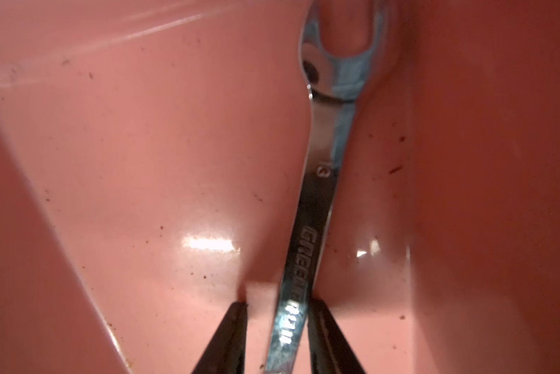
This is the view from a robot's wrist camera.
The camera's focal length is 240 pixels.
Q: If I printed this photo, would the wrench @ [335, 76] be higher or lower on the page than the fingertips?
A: Higher.
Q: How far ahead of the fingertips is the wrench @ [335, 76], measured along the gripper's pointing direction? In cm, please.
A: Approx. 1.2 cm.
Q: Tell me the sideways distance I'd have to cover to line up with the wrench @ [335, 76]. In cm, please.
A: 1.7 cm right.
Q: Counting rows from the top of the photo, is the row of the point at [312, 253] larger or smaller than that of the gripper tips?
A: Smaller.
